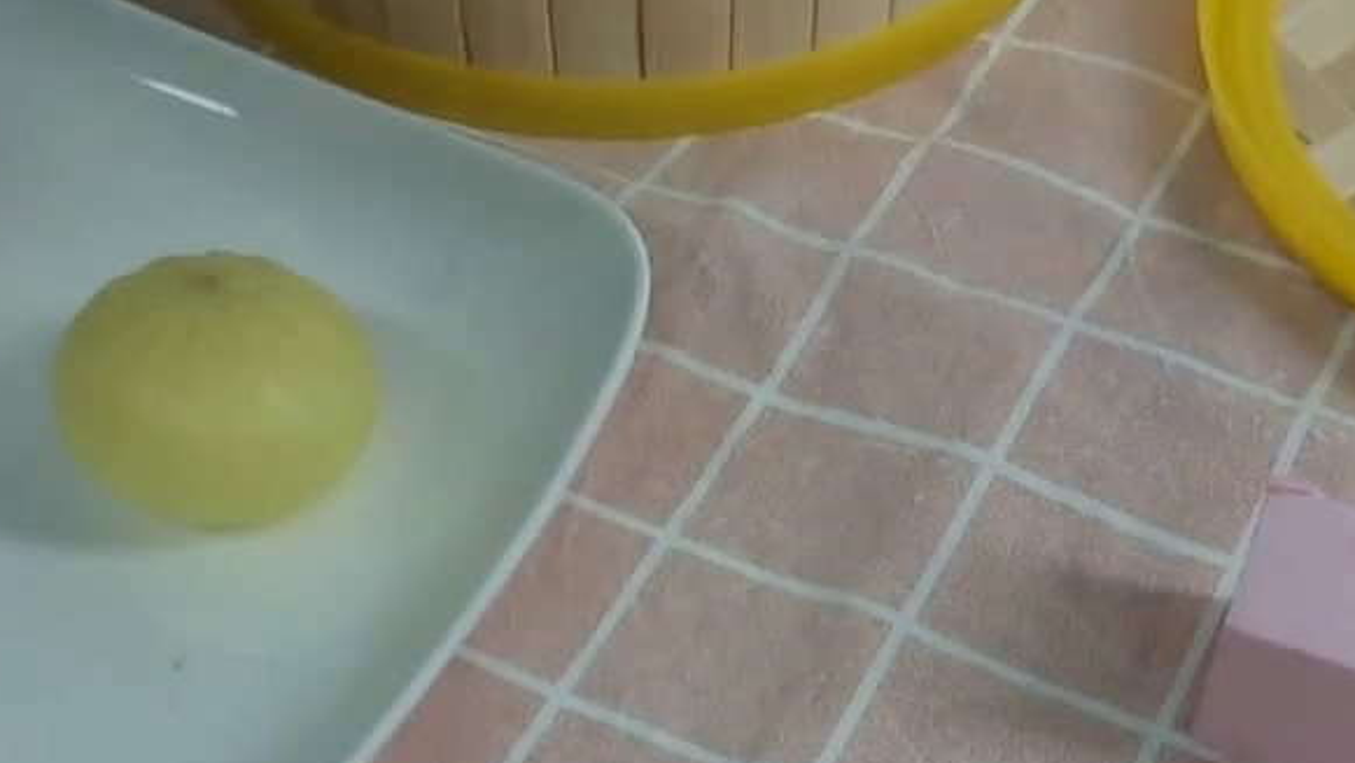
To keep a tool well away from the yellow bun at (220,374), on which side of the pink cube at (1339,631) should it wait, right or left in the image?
Right.

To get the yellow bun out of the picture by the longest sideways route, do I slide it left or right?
Right.

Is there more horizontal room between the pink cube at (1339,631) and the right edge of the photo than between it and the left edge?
No.

